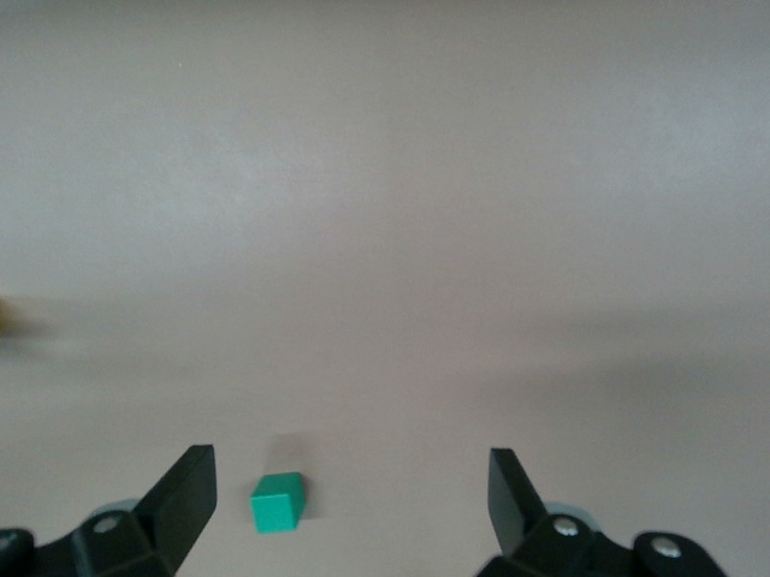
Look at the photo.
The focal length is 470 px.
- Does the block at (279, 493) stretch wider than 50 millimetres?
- Yes.
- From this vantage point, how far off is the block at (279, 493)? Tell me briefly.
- From the viewpoint of this photo, the block at (279, 493) is 54.3 centimetres away.
